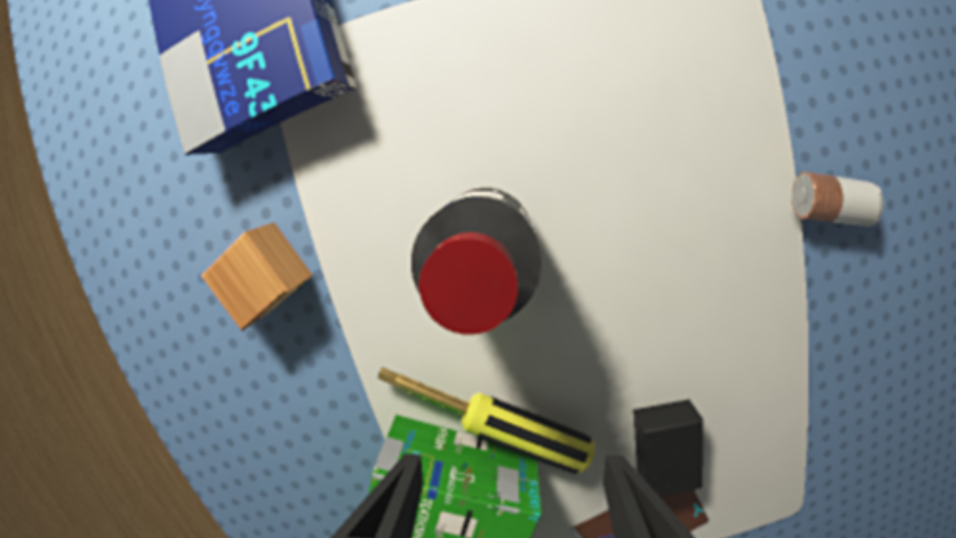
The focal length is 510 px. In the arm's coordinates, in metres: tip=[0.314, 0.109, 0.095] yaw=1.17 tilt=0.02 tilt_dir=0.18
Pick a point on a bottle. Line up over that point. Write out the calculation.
Bottle: at (475, 266)
Where the gripper would land: (511, 313)
Offset right in the picture ≈ -0.011 m
Offset up in the picture ≈ 0.024 m
Picture right, in the arm's axes = (cos(yaw), sin(yaw)) = (cos(1.17), sin(1.17)) = (0.390, 0.921)
Picture up, in the arm's axes = (-sin(yaw), cos(yaw)) = (-0.921, 0.390)
Move = offset right × picture right + offset up × picture up = -0.011 × (0.390, 0.921) + 0.024 × (-0.921, 0.390) = (-0.026, -0.001) m
Goal = tip + move = (0.314, 0.109) + (-0.026, -0.001) = (0.288, 0.108) m
Distance to move = √((-0.026)² + (-0.001)²) = 0.026 m
Lined up to begin with (within 0.02 m)? 0.026 ≥ 0.02, so no
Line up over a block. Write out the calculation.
Block: at (669, 446)
Where the gripper would land: (511, 313)
Offset right in the picture ≈ 0.089 m
Offset up in the picture ≈ -0.094 m
Picture right, in the arm's axes = (cos(yaw), sin(yaw)) = (cos(1.17), sin(1.17)) = (0.390, 0.921)
Picture up, in the arm's axes = (-sin(yaw), cos(yaw)) = (-0.921, 0.390)
Move = offset right × picture right + offset up × picture up = 0.089 × (0.390, 0.921) + (-0.094) × (-0.921, 0.390) = (0.121, 0.045) m
Goal = tip + move = (0.314, 0.109) + (0.121, 0.045) = (0.435, 0.154) m
Distance to move = √(0.121² + 0.045²) = 0.129 m
Lined up to begin with (within 0.02 m)? 0.129 ≥ 0.02, so no
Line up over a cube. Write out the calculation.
Cube: at (256, 273)
Where the gripper would land: (511, 313)
Offset right in the picture ≈ -0.126 m
Offset up in the picture ≈ 0.005 m
Picture right, in the arm's axes = (cos(yaw), sin(yaw)) = (cos(1.17), sin(1.17)) = (0.390, 0.921)
Picture up, in the arm's axes = (-sin(yaw), cos(yaw)) = (-0.921, 0.390)
Move = offset right × picture right + offset up × picture up = -0.126 × (0.390, 0.921) + 0.005 × (-0.921, 0.390) = (-0.054, -0.114) m
Goal = tip + move = (0.314, 0.109) + (-0.054, -0.114) = (0.260, -0.005) m
Distance to move = √((-0.054)² + (-0.114)²) = 0.126 m
Lined up to begin with (within 0.02 m)? 0.126 ≥ 0.02, so no
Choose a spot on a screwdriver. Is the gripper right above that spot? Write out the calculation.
Screwdriver: at (507, 425)
Where the gripper would land: (511, 313)
Offset right in the picture ≈ -0.002 m
Offset up in the picture ≈ -0.081 m
Picture right, in the arm's axes = (cos(yaw), sin(yaw)) = (cos(1.17), sin(1.17)) = (0.390, 0.921)
Picture up, in the arm's axes = (-sin(yaw), cos(yaw)) = (-0.921, 0.390)
Move = offset right × picture right + offset up × picture up = -0.002 × (0.390, 0.921) + (-0.081) × (-0.921, 0.390) = (0.074, -0.033) m
Goal = tip + move = (0.314, 0.109) + (0.074, -0.033) = (0.388, 0.076) m
Distance to move = √(0.074² + (-0.033)²) = 0.081 m
Lined up (within 0.02 m)? 0.081 ≥ 0.02, so no
